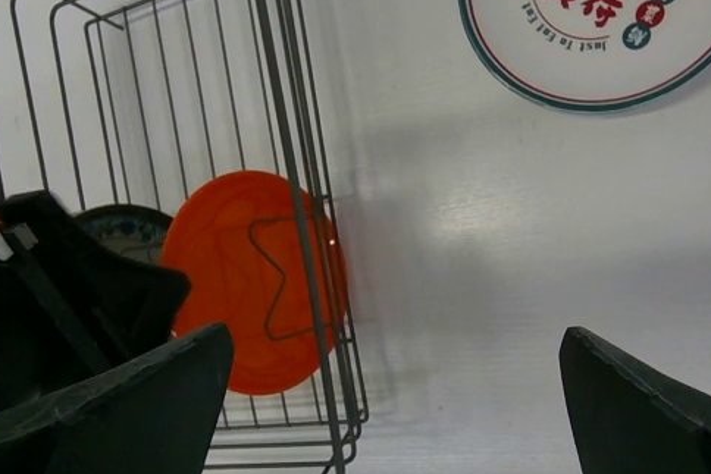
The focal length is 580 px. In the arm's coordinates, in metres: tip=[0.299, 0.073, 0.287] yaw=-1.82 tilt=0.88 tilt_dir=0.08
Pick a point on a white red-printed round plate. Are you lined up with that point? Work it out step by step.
White red-printed round plate: at (594, 12)
Going straight down, the gripper lands at: (548, 275)
Error right in the image: about 0.028 m
Error up in the image: about 0.169 m
Image right, in the arm's axes = (cos(yaw), sin(yaw)) = (cos(-1.82), sin(-1.82)) = (-0.247, -0.969)
Image up, in the arm's axes = (-sin(yaw), cos(yaw)) = (0.969, -0.247)
Move = error right * image right + error up * image up = 0.028 * (-0.247, -0.969) + 0.169 * (0.969, -0.247) = (0.157, -0.069) m
New position = tip + move = (0.299, 0.073) + (0.157, -0.069) = (0.456, 0.004) m
Distance to move = sqrt(0.157^2 + (-0.069)^2) = 0.171 m
Lined up (within 0.02 m)? 0.171 >= 0.02, so no
